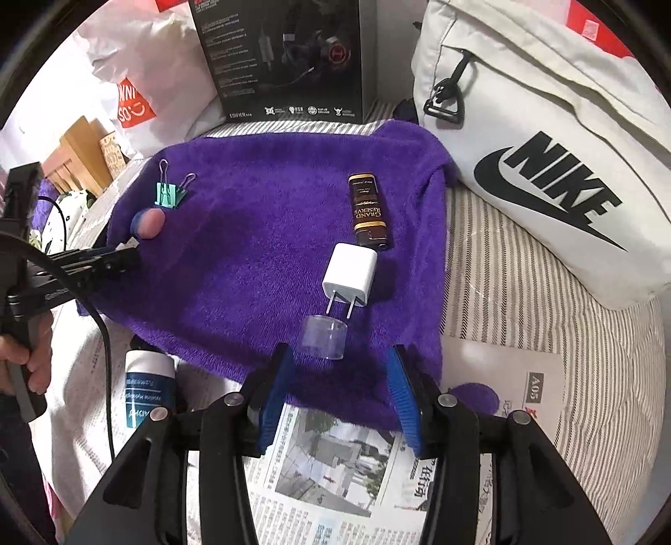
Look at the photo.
[request] Say the depth of point (426, 344). A rough figure will do. Tell me briefly.
[reply] About 12 cm.
[request] Roughly how far is point (426, 344) from the towel at (252, 252) in the actual scene? A rough figure will do. Tell me briefly.
[reply] 14 cm or so.
[request] What's the distance from my viewpoint to the towel at (252, 252)? A rough figure will do. Tell me briefly.
[reply] 19 cm from the camera.
[request] Where along the depth axis is the brown lighter at (368, 212), counting from the camera? A rough figure will do. Tell me briefly.
[reply] About 19 cm from the camera.
[request] What's the depth to the white charger plug at (350, 275)? A rough figure will do. Tell me briefly.
[reply] 15 cm from the camera.
[request] Could you work out the distance between the white charger plug at (350, 275) and the brown lighter at (368, 212)? A rough figure will do. Tell me briefly.
[reply] About 7 cm.
[request] What's the length of the vector from point (485, 85) to point (513, 187)? A rough figure will do. Answer in a sentence.
[reply] I get 8 cm.
[request] Are the camera and point (369, 432) less than 9 cm apart? Yes or no?
[reply] No.
